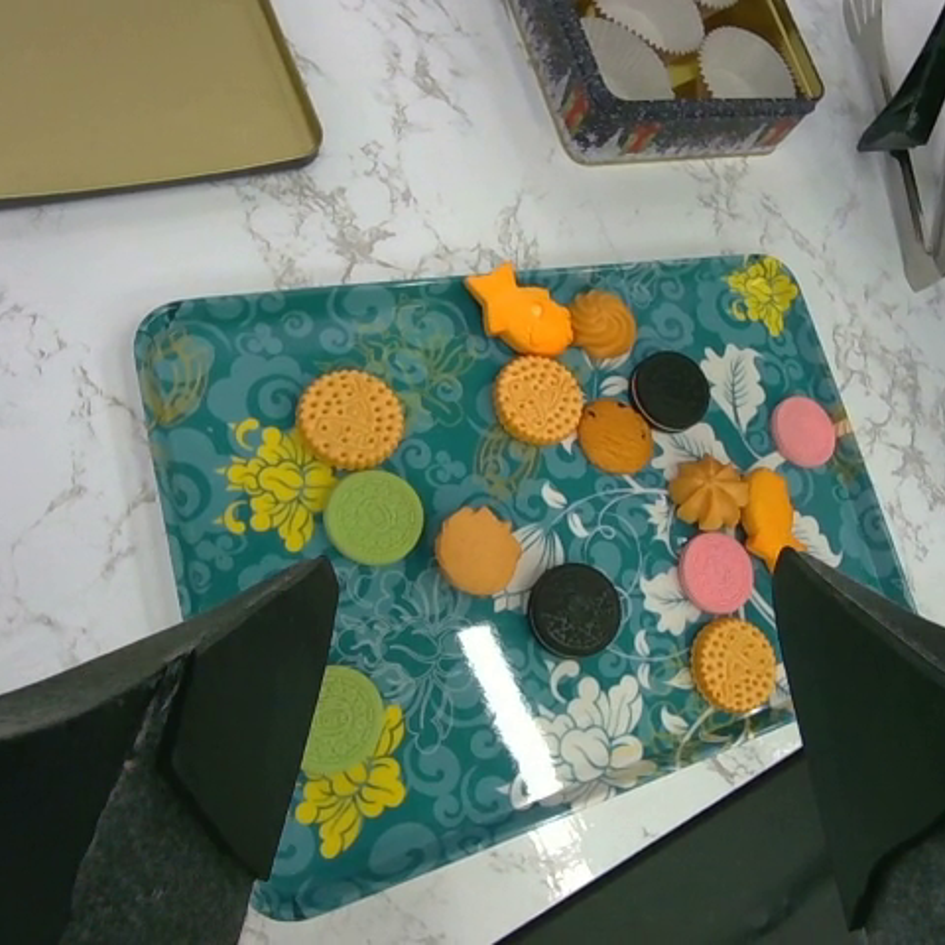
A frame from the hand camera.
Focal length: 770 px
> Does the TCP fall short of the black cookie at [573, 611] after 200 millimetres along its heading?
no
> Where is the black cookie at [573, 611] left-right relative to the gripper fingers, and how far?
right: 9 millimetres
